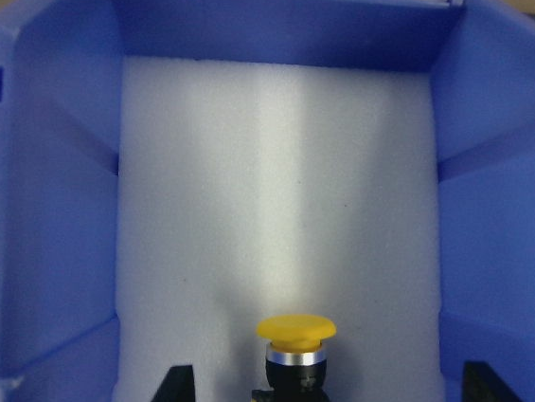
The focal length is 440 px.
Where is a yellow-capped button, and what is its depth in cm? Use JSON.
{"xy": [290, 333], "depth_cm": 20.7}
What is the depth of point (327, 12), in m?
0.22
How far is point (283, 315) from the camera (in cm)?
23.6
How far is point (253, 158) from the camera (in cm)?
24.1
